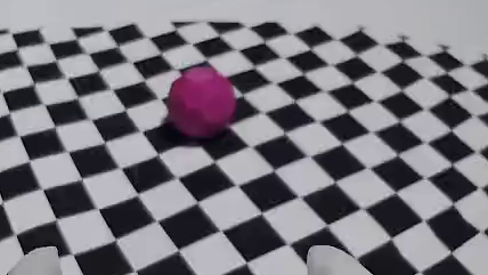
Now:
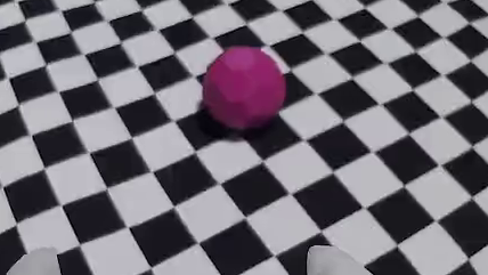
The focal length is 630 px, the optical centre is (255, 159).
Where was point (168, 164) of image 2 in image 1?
[134, 163]
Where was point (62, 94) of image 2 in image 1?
[47, 107]
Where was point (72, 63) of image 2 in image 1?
[57, 84]
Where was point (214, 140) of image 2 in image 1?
[175, 146]
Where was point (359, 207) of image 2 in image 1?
[296, 197]
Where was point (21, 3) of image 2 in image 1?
[14, 36]
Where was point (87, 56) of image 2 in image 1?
[70, 79]
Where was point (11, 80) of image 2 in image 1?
[4, 94]
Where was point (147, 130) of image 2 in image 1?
[118, 137]
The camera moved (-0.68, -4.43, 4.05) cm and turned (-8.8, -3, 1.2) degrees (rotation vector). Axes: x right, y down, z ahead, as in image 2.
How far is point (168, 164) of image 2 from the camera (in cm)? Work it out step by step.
Same point in image 1: (134, 163)
Lens distortion: small
With the camera's turn undone = (134, 163) rotated by (8.8, 3, -1.2) degrees = (166, 68)
Shift in y = 68 − 164 = -96 px
Pixels from centre = 68 − 159 = -91 px
Depth = (focal length × move down − pixels from centre × move ahead) / shift = (630 × (-4.43) − (-91) × 4.05) / (-96) = (-2790.9 − (-368.55)) / (-96) = -2422.35 / (-96) = 25.2 cm
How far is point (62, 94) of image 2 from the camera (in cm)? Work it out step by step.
Same point in image 1: (47, 107)
Lens distortion: too large to triangulate
Estimated depth ≈ 27.3 cm
